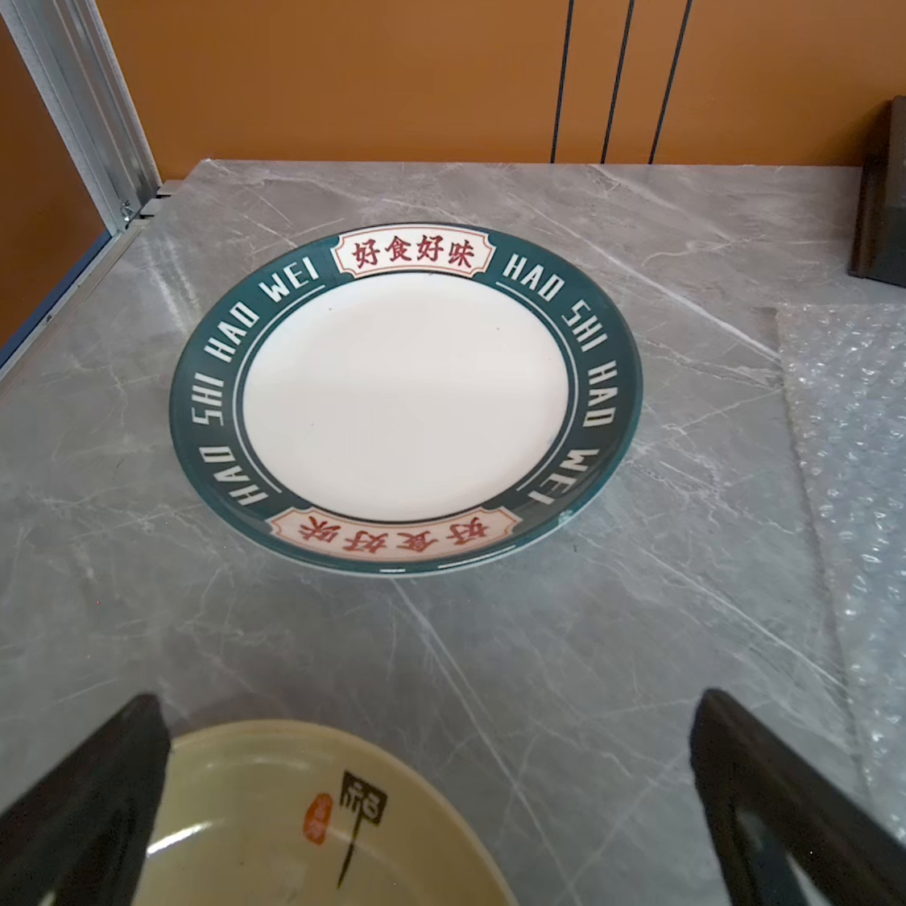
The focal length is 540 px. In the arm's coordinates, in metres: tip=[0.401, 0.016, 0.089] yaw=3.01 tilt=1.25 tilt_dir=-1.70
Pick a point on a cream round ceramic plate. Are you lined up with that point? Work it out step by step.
Cream round ceramic plate: at (296, 817)
Spot straight below the gripper: (437, 800)
Error right in the image ≈ -0.037 m
Error up in the image ≈ -0.002 m
Image right, in the arm's axes = (cos(yaw), sin(yaw)) = (cos(3.01), sin(3.01)) = (-0.991, 0.131)
Image up, in the arm's axes = (-sin(yaw), cos(yaw)) = (-0.131, -0.991)
Move = error right * image right + error up * image up = -0.037 * (-0.991, 0.131) + (-0.002) * (-0.131, -0.991) = (0.037, -0.003) m
Goal = tip + move = (0.401, 0.016) + (0.037, -0.003) = (0.438, 0.013) m
Length of the move = sqrt(0.037^2 + (-0.003)^2) = 0.037 m
Lined up (within 0.02 m)? 0.037 >= 0.02, so no
